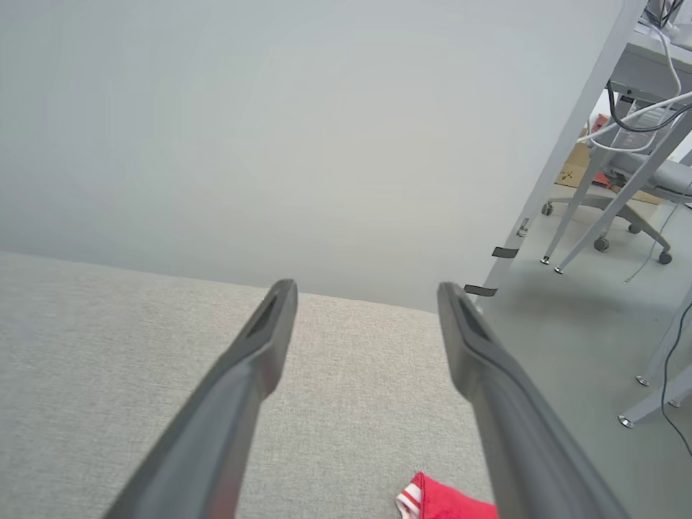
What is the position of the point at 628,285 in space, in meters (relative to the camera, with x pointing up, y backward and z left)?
(-0.121, -1.557, -1.292)

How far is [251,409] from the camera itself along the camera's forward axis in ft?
0.244

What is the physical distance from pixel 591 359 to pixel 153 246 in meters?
1.312

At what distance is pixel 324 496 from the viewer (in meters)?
0.259

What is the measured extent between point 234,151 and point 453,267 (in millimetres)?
433

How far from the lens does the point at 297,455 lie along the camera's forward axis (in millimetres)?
279

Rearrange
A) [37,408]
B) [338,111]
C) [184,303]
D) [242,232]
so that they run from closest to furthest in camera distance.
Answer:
[37,408] → [184,303] → [338,111] → [242,232]

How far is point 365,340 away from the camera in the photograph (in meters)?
0.408

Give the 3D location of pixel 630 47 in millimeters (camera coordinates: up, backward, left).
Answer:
(330, -517, -442)

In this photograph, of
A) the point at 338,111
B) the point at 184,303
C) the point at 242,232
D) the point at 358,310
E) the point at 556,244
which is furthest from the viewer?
the point at 556,244

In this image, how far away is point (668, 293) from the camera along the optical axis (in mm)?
1559

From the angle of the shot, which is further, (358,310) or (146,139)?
(146,139)

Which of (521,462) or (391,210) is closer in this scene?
(521,462)

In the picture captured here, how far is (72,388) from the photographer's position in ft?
0.932

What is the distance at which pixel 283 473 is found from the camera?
0.266 meters

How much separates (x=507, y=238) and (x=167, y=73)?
598mm

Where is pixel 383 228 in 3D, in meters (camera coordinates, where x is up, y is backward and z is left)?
(0.053, -0.619, -0.067)

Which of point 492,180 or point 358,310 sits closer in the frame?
point 358,310

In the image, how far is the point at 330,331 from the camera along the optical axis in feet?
1.344

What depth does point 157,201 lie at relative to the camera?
0.604 m

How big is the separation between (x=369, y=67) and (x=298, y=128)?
0.133 m

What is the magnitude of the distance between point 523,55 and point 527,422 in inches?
21.40

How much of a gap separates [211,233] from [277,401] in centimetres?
40.6
